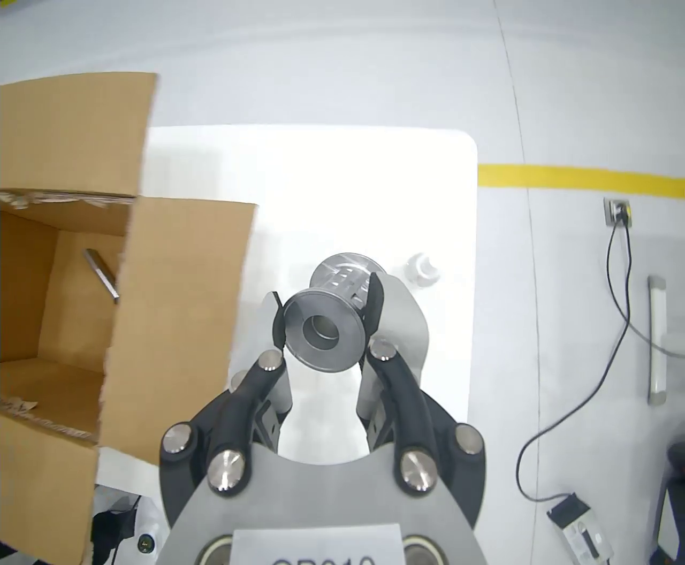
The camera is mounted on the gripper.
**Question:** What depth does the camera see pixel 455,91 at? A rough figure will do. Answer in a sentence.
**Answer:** Pixel 455,91 sits about 109 centimeters away.

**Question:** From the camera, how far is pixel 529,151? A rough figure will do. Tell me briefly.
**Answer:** Roughly 103 centimeters.

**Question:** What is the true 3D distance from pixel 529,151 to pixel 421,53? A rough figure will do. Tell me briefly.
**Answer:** roughly 66 centimeters

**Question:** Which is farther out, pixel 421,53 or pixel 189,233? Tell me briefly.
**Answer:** Pixel 421,53.

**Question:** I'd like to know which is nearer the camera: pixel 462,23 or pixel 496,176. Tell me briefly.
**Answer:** Should be pixel 496,176.

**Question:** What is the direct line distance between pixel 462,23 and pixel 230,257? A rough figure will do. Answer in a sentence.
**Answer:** It comes to 166 centimeters.

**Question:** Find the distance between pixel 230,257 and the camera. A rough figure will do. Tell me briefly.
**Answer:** Close to 23 centimeters.

